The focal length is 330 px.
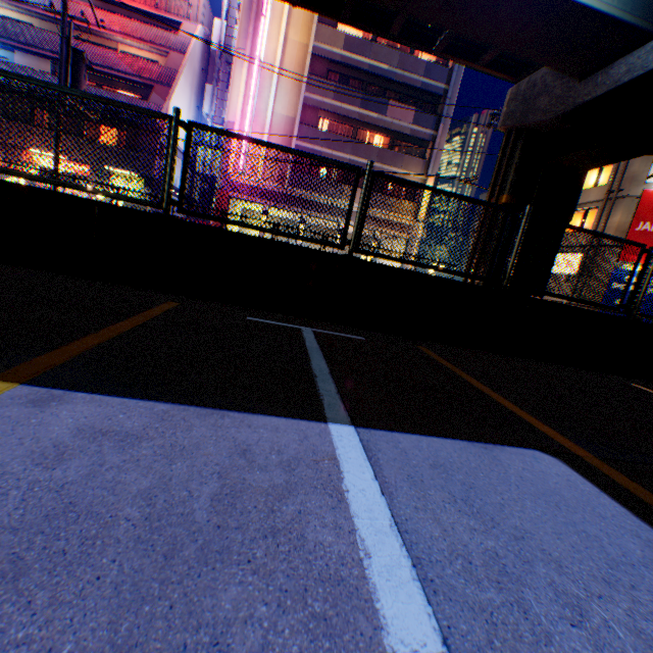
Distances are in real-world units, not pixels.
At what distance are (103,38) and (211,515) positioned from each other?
117 feet

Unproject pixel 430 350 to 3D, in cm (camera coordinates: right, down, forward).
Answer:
(130, 30, 409)

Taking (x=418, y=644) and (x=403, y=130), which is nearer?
(x=418, y=644)

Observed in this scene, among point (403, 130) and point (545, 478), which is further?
point (403, 130)

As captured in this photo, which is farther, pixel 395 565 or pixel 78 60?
pixel 78 60

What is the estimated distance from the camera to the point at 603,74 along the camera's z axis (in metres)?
9.02

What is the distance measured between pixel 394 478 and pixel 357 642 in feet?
2.12

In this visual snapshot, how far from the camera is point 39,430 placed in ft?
3.77

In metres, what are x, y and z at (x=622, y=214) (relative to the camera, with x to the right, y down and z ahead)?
(18.28, -6.89, 20.14)

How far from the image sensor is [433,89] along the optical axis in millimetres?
23688

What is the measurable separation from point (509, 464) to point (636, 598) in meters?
0.66

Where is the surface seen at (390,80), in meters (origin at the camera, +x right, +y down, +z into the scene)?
(4.73, -18.27, 24.20)

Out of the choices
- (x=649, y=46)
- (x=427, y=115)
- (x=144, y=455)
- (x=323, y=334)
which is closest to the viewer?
(x=144, y=455)

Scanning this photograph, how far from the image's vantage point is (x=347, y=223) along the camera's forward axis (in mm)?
4754

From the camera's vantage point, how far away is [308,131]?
2316 cm

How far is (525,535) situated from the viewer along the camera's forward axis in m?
1.15

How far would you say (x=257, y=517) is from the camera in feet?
3.19

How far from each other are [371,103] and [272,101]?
23.0 ft

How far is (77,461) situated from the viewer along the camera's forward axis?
1.04 m

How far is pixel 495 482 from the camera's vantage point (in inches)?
56.7

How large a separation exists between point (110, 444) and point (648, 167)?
1132 inches

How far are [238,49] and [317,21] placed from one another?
6.11 meters

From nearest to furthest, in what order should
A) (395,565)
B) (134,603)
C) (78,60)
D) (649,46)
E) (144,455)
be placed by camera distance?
(134,603) < (395,565) < (144,455) < (649,46) < (78,60)
